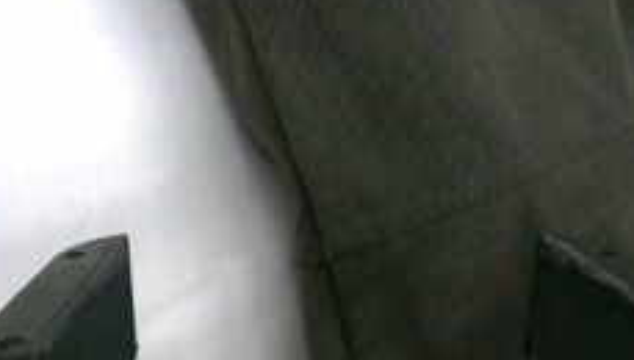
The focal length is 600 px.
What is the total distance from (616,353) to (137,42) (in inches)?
5.59

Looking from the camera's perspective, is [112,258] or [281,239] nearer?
[112,258]

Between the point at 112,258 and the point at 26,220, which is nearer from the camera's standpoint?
the point at 112,258

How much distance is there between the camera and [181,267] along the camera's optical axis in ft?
0.502

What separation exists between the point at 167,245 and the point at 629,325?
0.110m

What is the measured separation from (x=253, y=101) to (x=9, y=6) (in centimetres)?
6.8

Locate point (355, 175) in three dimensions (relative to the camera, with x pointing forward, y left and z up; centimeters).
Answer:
(15.1, -0.9, 0.1)

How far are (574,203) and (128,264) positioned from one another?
0.470ft

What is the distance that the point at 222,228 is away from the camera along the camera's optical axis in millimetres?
163

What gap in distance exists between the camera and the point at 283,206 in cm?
17.5

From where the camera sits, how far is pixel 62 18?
0.162 m

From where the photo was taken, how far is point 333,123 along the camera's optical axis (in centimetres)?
15.3

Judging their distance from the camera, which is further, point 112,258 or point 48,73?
point 48,73

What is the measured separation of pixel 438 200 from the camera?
0.159 m

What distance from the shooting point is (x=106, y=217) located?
0.488ft

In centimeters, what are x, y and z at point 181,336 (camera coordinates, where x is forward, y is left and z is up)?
(14.7, 3.4, -3.9)

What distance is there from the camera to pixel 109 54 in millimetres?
165

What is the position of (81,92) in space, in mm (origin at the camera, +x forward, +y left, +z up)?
(157, 62, 23)

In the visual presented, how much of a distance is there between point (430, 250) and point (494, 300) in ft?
0.082

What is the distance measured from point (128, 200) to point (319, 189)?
50 millimetres

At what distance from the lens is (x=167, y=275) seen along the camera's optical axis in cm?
15.1
